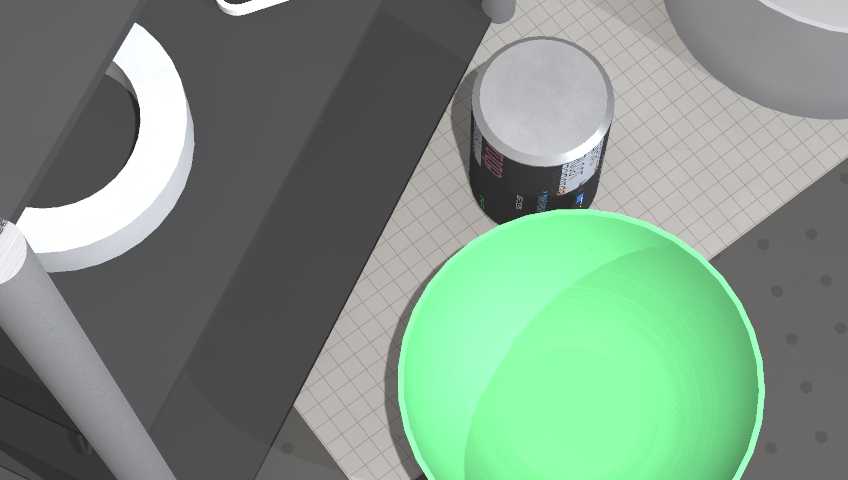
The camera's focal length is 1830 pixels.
- the can at (538, 128) distance from lens: 94.0 centimetres
- camera depth of the bowl at (580, 358): 100.8 centimetres
- the spot at (310, 179) depth estimate: 104.4 centimetres
- the spot at (652, 354) depth: 100.2 centimetres
